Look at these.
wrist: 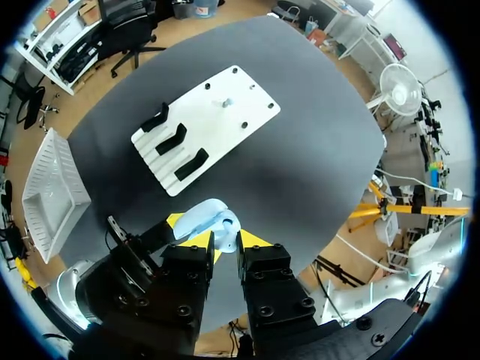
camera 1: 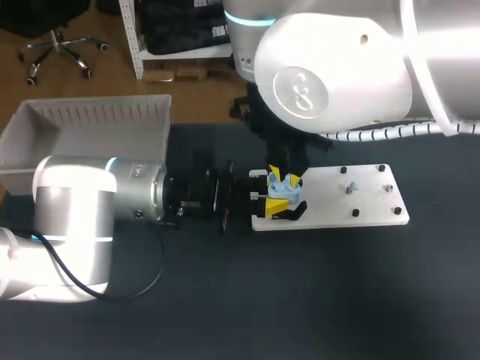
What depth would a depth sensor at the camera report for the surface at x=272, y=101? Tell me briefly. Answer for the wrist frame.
The camera is 324 mm from the surface at x=272, y=101.
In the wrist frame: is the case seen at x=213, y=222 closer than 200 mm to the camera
Yes.
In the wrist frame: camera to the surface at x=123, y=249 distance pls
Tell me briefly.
115 mm.
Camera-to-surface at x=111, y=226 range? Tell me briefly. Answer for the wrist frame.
Estimated at 122 mm.
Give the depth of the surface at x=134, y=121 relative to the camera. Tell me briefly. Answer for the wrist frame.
293 mm.
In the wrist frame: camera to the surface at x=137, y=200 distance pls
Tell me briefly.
That's 283 mm.
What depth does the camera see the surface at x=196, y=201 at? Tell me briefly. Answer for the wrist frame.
Looks like 297 mm.
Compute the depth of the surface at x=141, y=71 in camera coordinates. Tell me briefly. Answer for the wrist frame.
The camera is 302 mm from the surface at x=141, y=71.
